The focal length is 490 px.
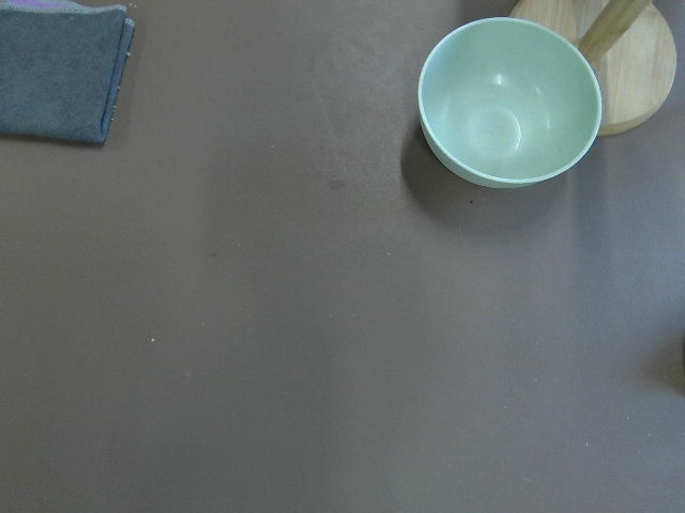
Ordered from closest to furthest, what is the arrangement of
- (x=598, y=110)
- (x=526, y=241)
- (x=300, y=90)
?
(x=598, y=110) < (x=526, y=241) < (x=300, y=90)

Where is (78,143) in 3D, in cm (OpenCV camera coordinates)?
(-22.0, -9.2, 41.0)

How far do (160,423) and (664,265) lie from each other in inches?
15.98

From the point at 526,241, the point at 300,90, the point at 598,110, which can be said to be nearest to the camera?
the point at 598,110

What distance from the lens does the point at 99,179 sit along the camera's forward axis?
403mm

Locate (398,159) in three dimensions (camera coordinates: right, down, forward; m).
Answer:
(0.045, -0.079, 0.410)

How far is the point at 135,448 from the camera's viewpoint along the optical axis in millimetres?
357

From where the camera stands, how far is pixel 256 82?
424 mm

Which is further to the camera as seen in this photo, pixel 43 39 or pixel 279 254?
pixel 43 39

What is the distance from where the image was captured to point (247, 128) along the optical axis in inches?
16.32

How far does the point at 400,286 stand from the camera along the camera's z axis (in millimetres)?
386

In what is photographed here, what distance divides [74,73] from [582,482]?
51.2 cm

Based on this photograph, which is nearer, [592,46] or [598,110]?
[598,110]

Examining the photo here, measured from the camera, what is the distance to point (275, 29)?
0.436 meters

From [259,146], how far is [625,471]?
0.373 metres

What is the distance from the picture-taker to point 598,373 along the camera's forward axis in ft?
1.223

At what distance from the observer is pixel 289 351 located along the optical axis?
0.374m

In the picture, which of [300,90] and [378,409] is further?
[300,90]

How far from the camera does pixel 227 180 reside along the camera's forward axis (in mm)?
404

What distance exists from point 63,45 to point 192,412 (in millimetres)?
325

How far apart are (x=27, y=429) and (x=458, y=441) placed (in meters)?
0.315

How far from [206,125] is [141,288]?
0.144 m

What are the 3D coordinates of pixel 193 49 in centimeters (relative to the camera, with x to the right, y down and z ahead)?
(-13.1, -17.9, 43.0)
